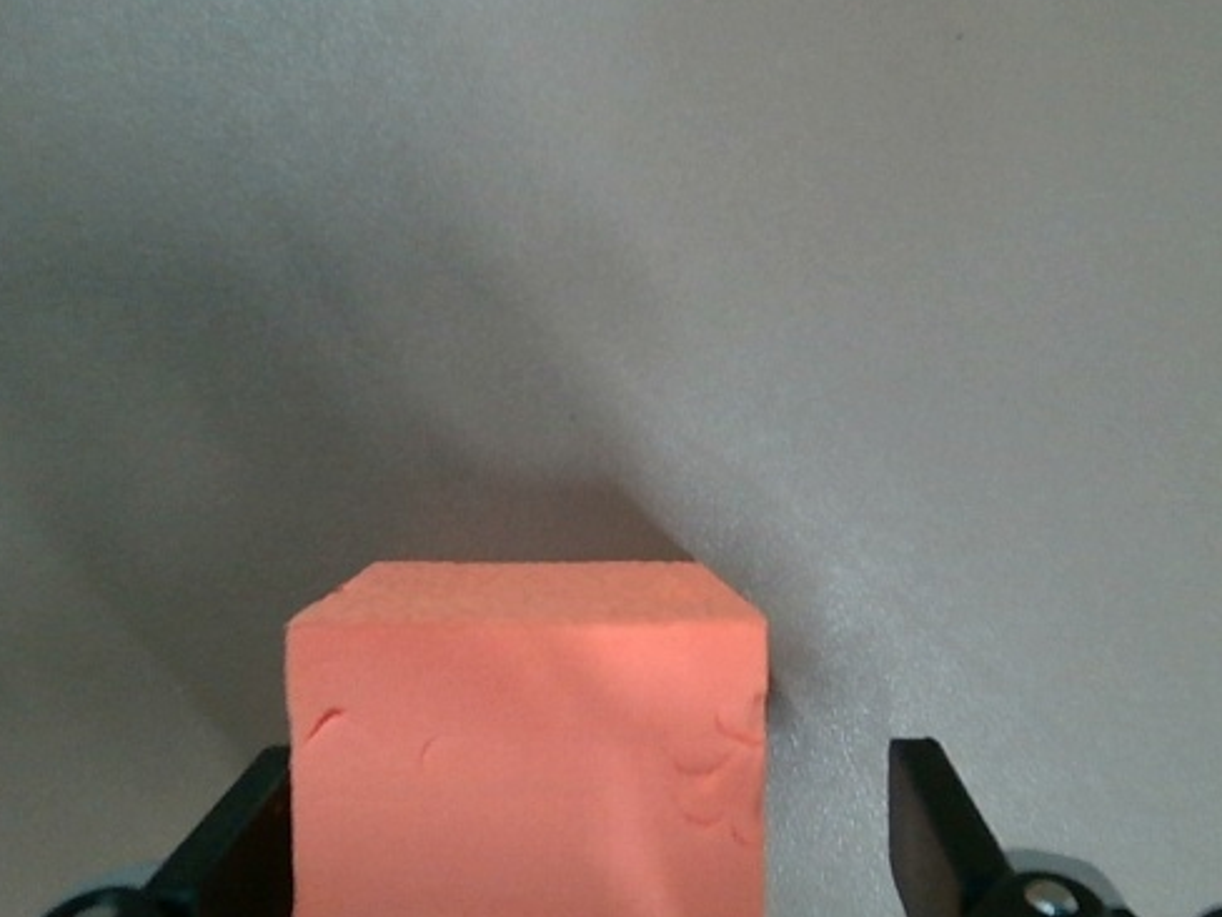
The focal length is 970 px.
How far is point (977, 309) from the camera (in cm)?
19.1
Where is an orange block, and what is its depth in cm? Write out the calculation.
Position in the image: (527, 740)
Edge pixels: (294, 782), (762, 782)
Apparent span = 762 − 294 = 468 px
Actual span ≈ 5.7 cm
Depth = focal length × actual span / apparent span = 970 × 5.7 / 468 = 11.8 cm
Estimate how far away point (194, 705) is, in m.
0.170
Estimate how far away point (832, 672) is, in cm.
18.5
